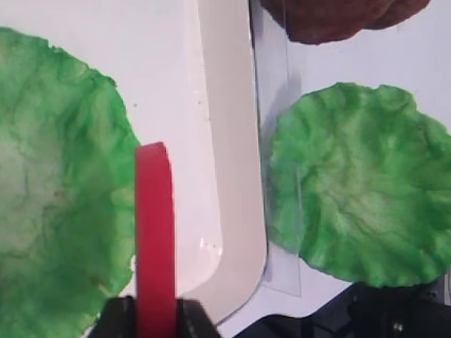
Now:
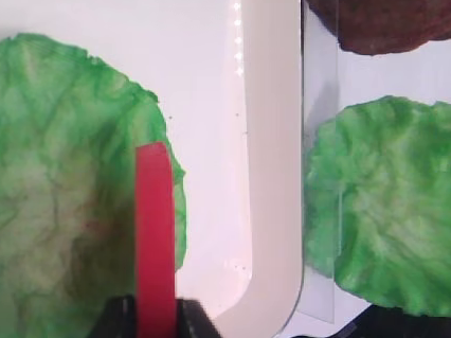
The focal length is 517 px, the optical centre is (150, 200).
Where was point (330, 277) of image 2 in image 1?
[295, 253]
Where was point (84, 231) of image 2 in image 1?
[53, 200]
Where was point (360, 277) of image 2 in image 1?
[327, 254]
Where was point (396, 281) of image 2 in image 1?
[358, 255]
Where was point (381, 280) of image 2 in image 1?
[345, 256]
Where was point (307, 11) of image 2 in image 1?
[259, 8]
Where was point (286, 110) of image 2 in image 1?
[242, 97]
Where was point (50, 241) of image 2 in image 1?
[22, 207]
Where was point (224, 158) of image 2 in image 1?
[189, 143]
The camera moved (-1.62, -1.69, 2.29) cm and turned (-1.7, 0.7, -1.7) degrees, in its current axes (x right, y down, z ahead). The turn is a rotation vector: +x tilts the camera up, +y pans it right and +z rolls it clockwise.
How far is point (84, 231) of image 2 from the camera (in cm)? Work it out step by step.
In image 1: (53, 200)
Lens distortion: small
Without the rotation = (53, 200) rotated by (1.7, -0.7, 1.7) degrees = (47, 182)
Parallax in y = 182 - 231 = -49 px
Pixels from centre = 182 - 200 = -18 px
Depth = (focal length * move down - pixels from centre * move ahead) / parallax = (517 * (-1.69) - (-18) * 2.29) / (-49) = (-873.73 - (-41.22)) / (-49) = -832.51 / (-49) = 17.0 cm
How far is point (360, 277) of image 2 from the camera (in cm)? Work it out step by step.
In image 1: (327, 254)
Lens distortion: small
Without the rotation = (327, 254) rotated by (1.7, -0.7, 1.7) degrees = (318, 243)
Parallax in x = 318 - 360 = -42 px
Pixels from centre = 318 - 150 = 168 px
Depth = (focal length * move right - pixels from centre * move ahead) / parallax = (517 * (-1.62) - 168 * 2.29) / (-42) = (-837.54 - 384.72) / (-42) = -1222.26 / (-42) = 29.1 cm
